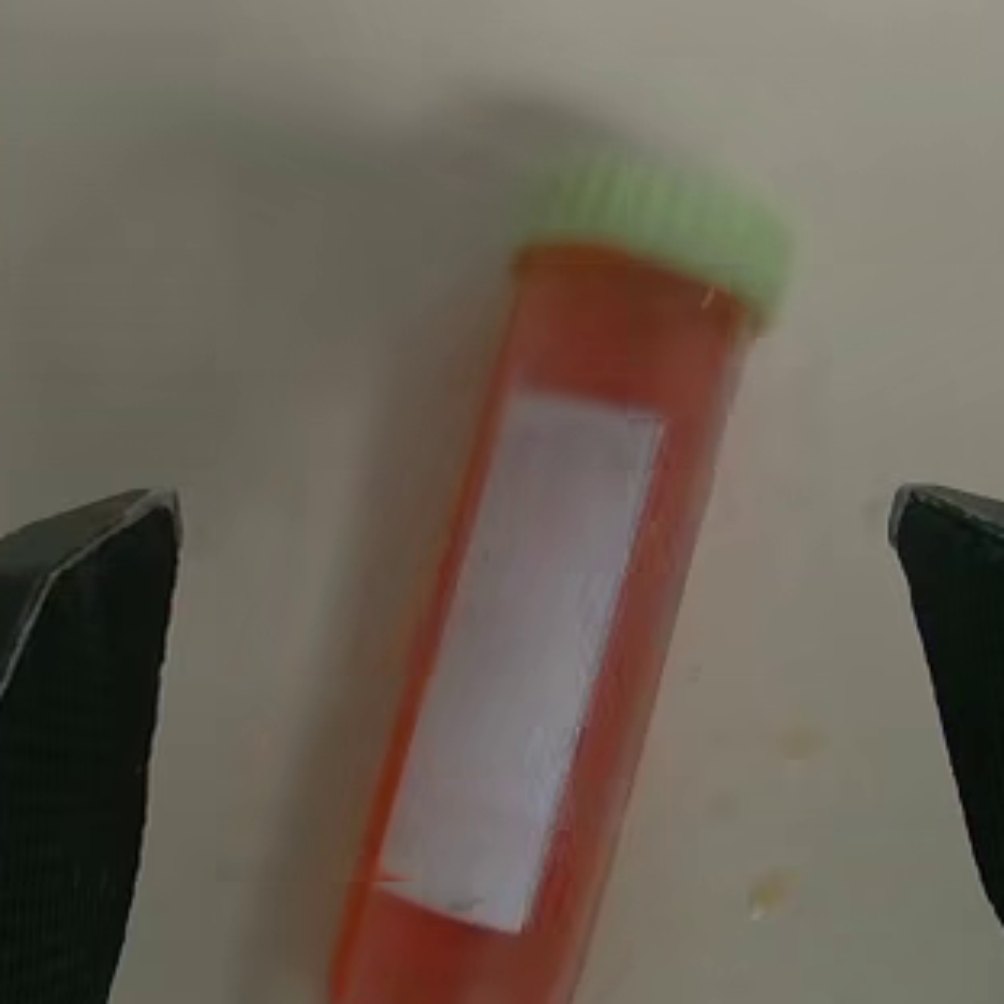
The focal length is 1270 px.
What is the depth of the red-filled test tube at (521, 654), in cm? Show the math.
Physical span ≈ 3.0 cm
Edge pixels: (418, 625), (653, 693)
Span in pixels = √((653 − 418)² + (693 − 625)²) = 245 px
Distance = focal length × physical span ÷ span in pixels = 1270 × 3.0 ÷ 245 = 15.6 cm
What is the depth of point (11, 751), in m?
0.068
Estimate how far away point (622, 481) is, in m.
0.152
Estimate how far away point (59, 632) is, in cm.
7.5
